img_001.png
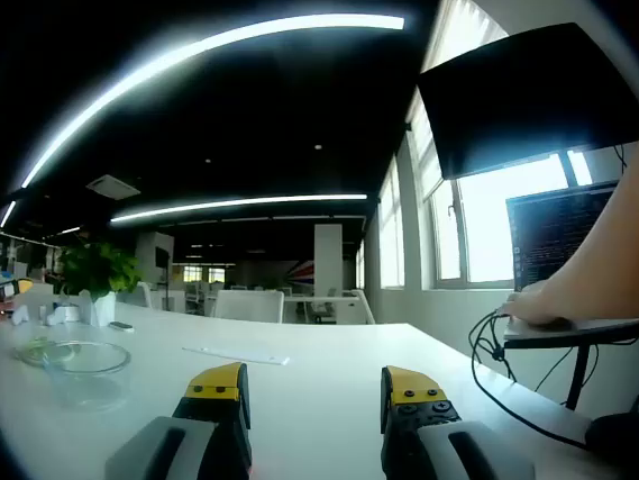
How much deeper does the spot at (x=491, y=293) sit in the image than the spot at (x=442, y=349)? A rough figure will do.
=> Around 43 centimetres.
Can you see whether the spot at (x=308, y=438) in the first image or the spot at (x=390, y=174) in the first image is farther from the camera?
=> The spot at (x=390, y=174) in the first image.
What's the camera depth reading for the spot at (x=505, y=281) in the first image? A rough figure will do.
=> Around 89 centimetres.
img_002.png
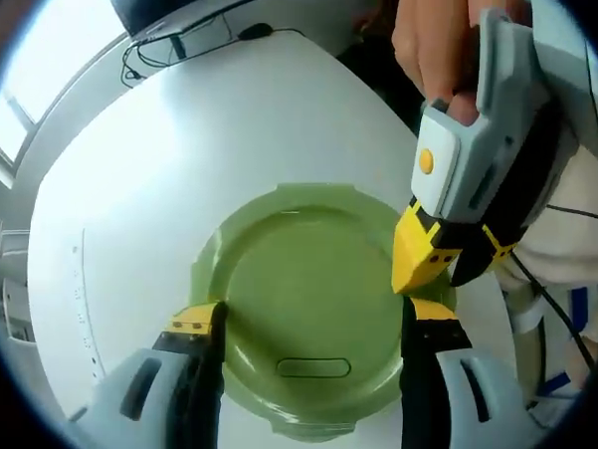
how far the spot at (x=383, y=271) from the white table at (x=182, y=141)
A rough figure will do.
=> Around 31 centimetres.
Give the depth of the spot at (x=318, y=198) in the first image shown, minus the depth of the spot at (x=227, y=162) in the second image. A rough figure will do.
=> 397 centimetres.
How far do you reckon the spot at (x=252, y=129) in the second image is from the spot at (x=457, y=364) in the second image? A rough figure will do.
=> Around 30 centimetres.
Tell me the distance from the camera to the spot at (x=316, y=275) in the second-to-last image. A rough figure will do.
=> Around 528 centimetres.
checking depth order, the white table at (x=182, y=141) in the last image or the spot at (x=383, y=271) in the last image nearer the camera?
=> The spot at (x=383, y=271) in the last image.
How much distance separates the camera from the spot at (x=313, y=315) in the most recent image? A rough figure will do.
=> Around 12 centimetres.
